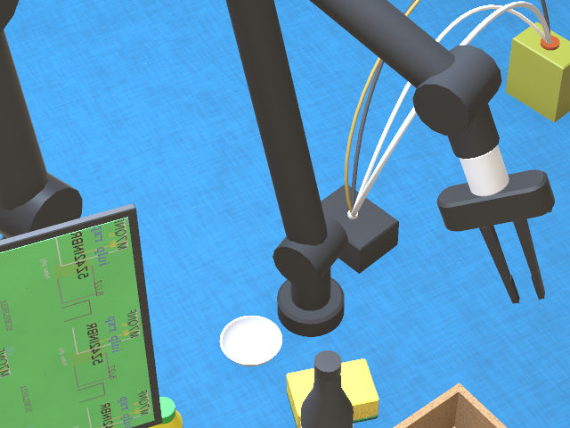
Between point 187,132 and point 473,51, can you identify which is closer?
point 473,51

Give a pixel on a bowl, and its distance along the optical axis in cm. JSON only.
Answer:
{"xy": [250, 341], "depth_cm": 194.9}

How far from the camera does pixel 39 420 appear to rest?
162.0 centimetres

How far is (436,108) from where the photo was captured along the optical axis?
1.563 meters

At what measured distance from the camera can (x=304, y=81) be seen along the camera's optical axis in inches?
90.37

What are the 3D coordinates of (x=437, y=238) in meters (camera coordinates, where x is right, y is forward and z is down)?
(0.211, 2.072, 0.034)

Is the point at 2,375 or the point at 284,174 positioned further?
the point at 284,174

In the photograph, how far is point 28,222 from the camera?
1.874 meters

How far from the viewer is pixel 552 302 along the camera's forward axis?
199.2cm

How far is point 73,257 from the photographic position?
1.460 metres

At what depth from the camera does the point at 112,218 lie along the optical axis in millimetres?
1444

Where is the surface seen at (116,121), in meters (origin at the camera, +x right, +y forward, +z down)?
(-0.252, 2.240, -0.138)

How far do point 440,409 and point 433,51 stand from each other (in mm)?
471

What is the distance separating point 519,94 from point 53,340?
3.198 ft

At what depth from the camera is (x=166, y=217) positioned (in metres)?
2.106

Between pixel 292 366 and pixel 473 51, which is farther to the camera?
pixel 292 366

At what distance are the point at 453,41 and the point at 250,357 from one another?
2.278ft

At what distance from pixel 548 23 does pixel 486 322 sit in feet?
1.548
